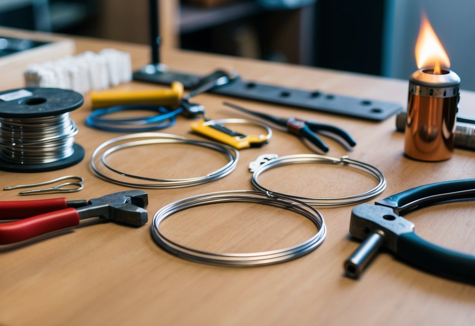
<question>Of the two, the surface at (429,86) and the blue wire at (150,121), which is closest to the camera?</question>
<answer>the surface at (429,86)</answer>
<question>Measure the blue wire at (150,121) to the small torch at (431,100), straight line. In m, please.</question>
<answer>0.247 metres</answer>
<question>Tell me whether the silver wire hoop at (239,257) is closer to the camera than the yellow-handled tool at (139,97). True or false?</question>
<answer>true</answer>
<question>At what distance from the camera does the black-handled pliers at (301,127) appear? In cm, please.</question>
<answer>70.0 centimetres</answer>
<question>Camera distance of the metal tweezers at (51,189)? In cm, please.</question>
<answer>60.6 centimetres</answer>
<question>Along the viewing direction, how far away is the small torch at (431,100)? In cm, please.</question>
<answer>63.1 centimetres</answer>
